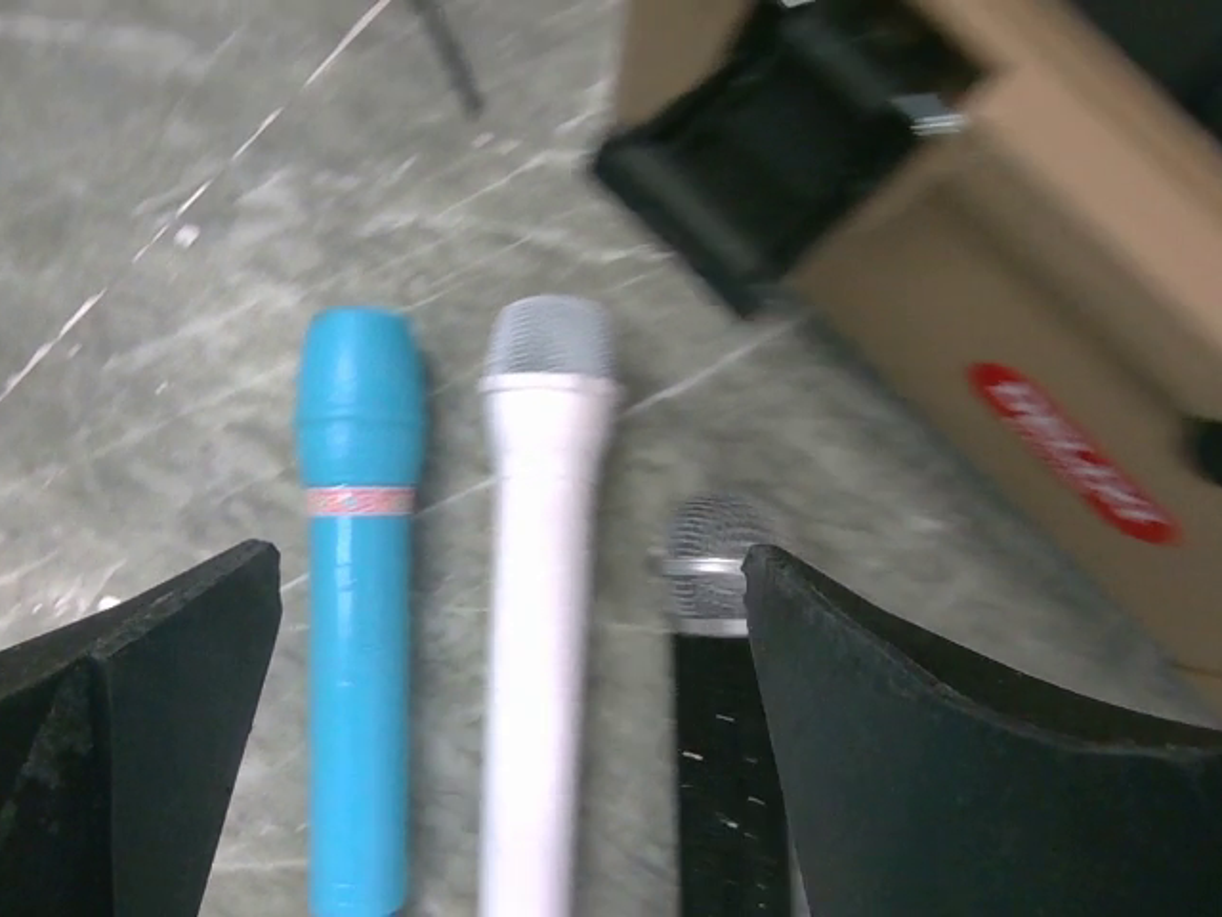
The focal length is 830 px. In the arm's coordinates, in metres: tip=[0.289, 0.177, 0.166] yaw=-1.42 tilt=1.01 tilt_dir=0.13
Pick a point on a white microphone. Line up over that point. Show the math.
White microphone: pixel (550, 386)
Going straight down, the gripper lands at: (511, 565)
Gap right in the picture ~ 0.013 m
Gap up in the picture ~ 0.058 m
Picture right, in the arm's axes = (cos(yaw), sin(yaw)) = (cos(-1.42), sin(-1.42)) = (0.150, -0.989)
Picture up, in the arm's axes = (-sin(yaw), cos(yaw)) = (0.989, 0.150)
Move = gap right * picture right + gap up * picture up = 0.013 * (0.150, -0.989) + 0.058 * (0.989, 0.150) = (0.059, -0.004) m
Target = tip + move = (0.289, 0.177) + (0.059, -0.004) = (0.348, 0.173) m
Length of the move = sqrt(0.059**2 + (-0.004)**2) = 0.059 m
Lined up before the move (within 0.02 m)? 0.059 >= 0.02, so no
